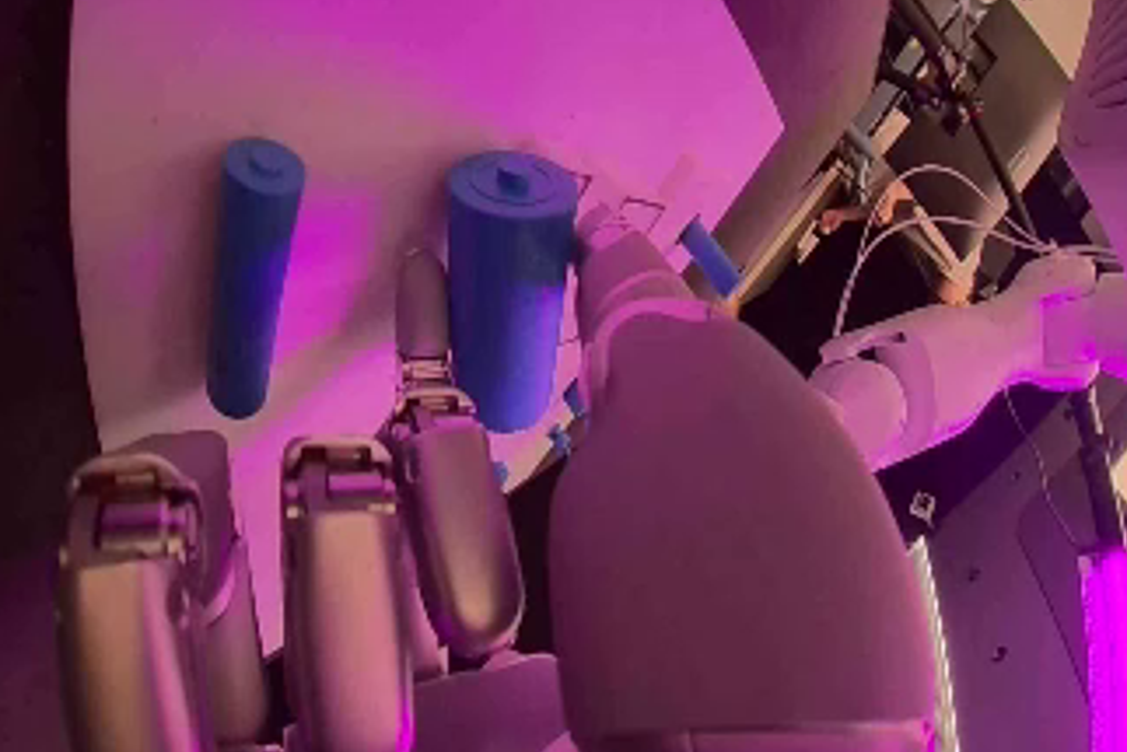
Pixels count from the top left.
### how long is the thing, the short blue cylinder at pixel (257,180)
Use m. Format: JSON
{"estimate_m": 0.047}

